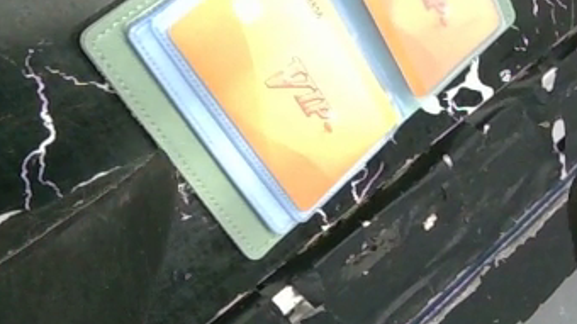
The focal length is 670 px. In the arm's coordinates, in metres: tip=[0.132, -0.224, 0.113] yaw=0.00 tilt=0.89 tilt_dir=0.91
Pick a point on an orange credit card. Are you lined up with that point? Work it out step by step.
Orange credit card: pixel (270, 46)
Going straight down, the gripper lands at: (207, 102)
Error right in the picture ≈ 0.023 m
Error up in the picture ≈ 0.016 m
Picture right, in the arm's axes = (cos(yaw), sin(yaw)) = (cos(0.00), sin(0.00)) = (1.000, 0.000)
Picture up, in the arm's axes = (-sin(yaw), cos(yaw)) = (0.000, 1.000)
Move = error right × picture right + error up × picture up = 0.023 × (1.000, 0.000) + 0.016 × (0.000, 1.000) = (0.023, 0.016) m
Goal = tip + move = (0.132, -0.224) + (0.023, 0.016) = (0.155, -0.208) m
Length of the move = √(0.023² + 0.016²) = 0.028 m
Lined up (within 0.02 m)? 0.028 ≥ 0.02, so no
